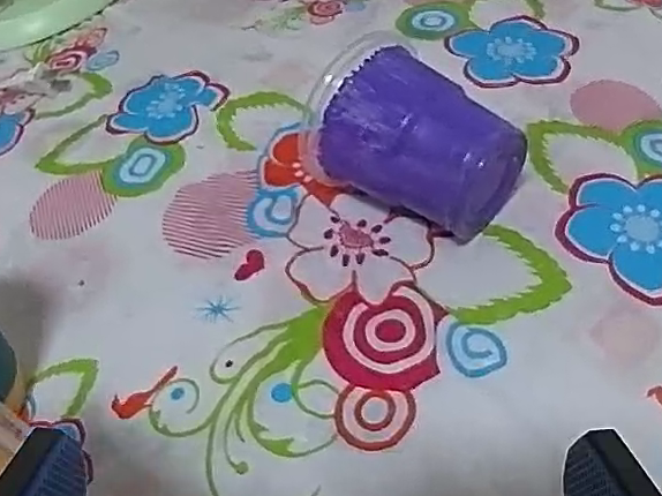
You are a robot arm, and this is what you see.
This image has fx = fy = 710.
open gripper how much for the purple cup in m?
Answer: Somewhere near 0.061 m.
Longest visible extent of the purple cup in m?
Answer: 0.095 m.
Looking at this photo, what's the depth of the purple cup in m?
Answer: Around 0.285 m.
